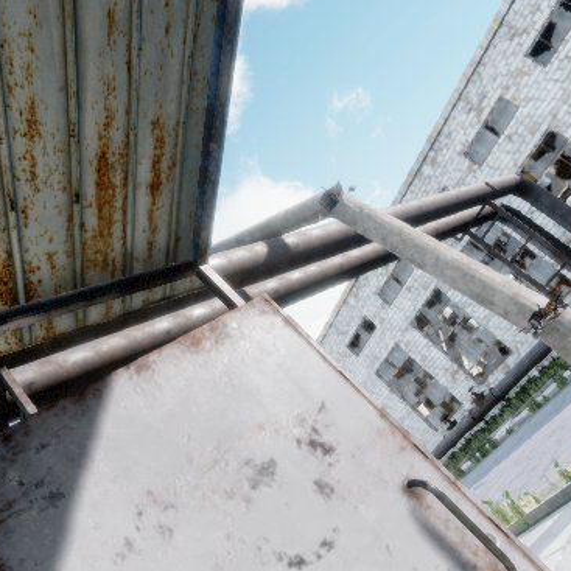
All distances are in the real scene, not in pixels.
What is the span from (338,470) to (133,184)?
157 cm

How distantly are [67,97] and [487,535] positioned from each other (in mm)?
2119

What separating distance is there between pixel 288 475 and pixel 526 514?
5.24 metres

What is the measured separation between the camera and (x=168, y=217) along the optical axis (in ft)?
8.51

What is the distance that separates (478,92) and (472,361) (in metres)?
28.0

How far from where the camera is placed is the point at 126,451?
1.44 metres

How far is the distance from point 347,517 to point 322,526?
0.28ft

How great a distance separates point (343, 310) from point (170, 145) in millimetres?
28963

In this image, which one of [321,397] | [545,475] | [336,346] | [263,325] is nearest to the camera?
[321,397]

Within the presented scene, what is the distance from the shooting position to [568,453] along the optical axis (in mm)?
6771

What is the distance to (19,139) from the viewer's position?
191 centimetres

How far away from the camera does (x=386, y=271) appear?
28070 mm

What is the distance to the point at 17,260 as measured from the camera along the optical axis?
2.12m

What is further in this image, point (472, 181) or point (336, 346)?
point (336, 346)

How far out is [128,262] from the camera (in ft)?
8.34

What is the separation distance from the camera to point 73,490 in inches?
52.7

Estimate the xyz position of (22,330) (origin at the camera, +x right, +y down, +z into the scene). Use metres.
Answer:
(-1.17, 0.22, 2.29)

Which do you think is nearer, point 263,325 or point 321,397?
point 321,397

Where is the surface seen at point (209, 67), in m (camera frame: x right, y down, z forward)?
(-0.33, -0.95, 2.35)

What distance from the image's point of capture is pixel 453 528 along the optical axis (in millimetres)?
1467

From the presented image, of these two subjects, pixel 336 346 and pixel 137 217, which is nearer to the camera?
pixel 137 217

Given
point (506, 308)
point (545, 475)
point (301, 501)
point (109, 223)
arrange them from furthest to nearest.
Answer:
1. point (545, 475)
2. point (506, 308)
3. point (109, 223)
4. point (301, 501)

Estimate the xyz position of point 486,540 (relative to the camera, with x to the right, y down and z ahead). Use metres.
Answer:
(0.59, 0.75, 1.36)
